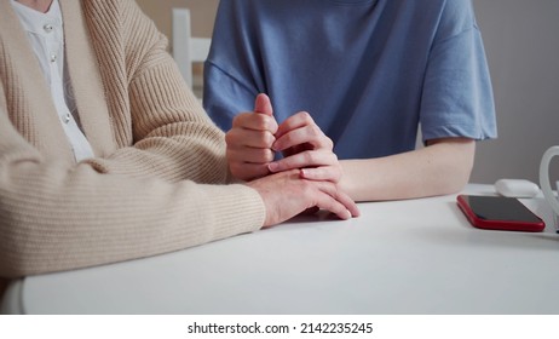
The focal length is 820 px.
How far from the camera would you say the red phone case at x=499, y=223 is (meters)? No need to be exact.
0.97
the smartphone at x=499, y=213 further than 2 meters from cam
No.
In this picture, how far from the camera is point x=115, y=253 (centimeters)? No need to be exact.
82
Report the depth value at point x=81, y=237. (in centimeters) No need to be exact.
80
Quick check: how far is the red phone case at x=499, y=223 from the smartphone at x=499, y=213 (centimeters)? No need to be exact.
4
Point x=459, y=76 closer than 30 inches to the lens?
No.
